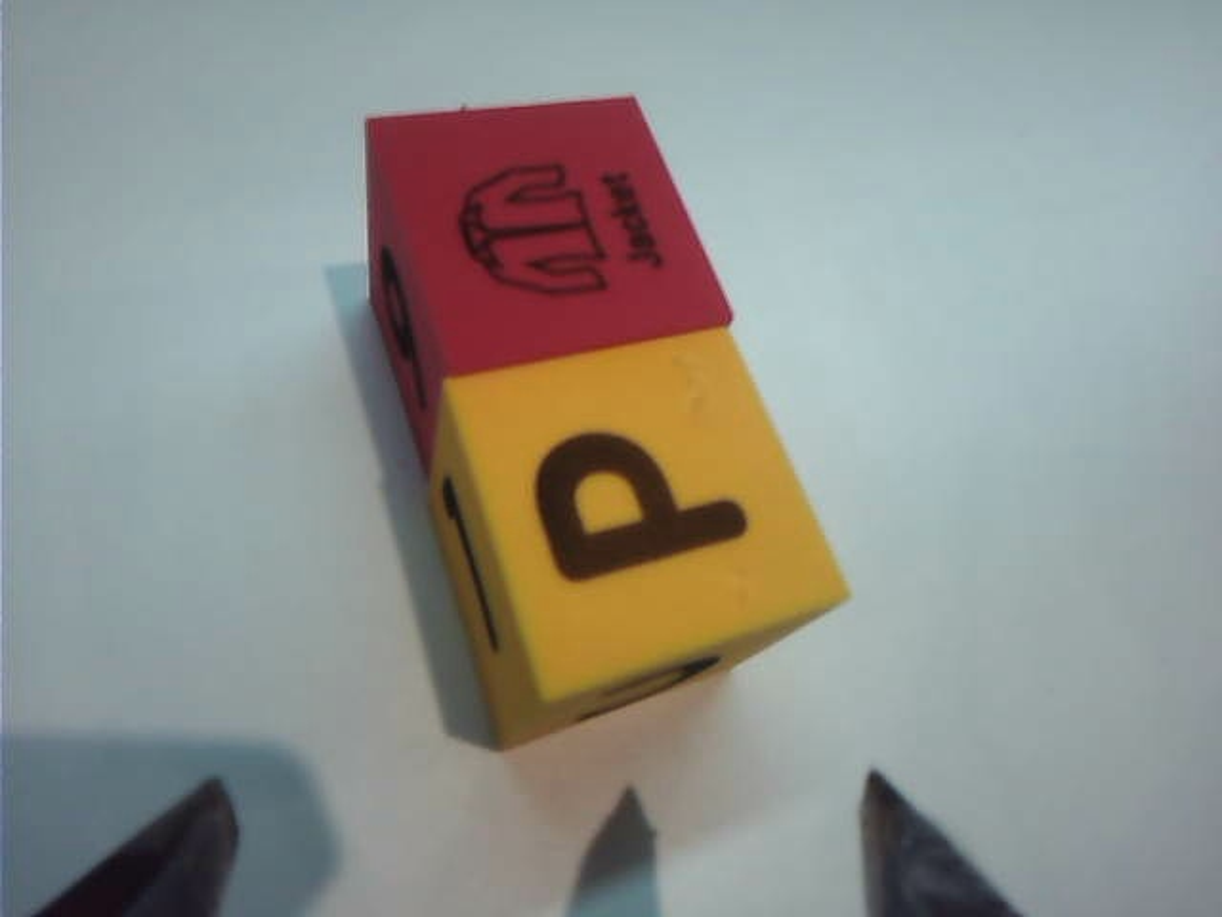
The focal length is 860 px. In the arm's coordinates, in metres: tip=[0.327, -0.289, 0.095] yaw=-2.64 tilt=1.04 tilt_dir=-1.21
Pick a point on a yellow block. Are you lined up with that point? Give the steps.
Yellow block: at (634, 545)
Spot straight below the gripper: (480, 863)
Gap right in the image ≈ 0.014 m
Gap up in the image ≈ 0.039 m
Image right, in the arm's axes = (cos(yaw), sin(yaw)) = (cos(-2.64), sin(-2.64)) = (-0.877, -0.481)
Image up, in the arm's axes = (-sin(yaw), cos(yaw)) = (0.481, -0.877)
Move = gap right * image right + gap up * image up = 0.014 * (-0.877, -0.481) + 0.039 * (0.481, -0.877) = (0.006, -0.041) m
Target = tip + move = (0.327, -0.289) + (0.006, -0.041) = (0.333, -0.330) m
Length of the move = sqrt(0.006^2 + (-0.041)^2) = 0.041 m
Lined up (within 0.02 m)? 0.041 >= 0.02, so no
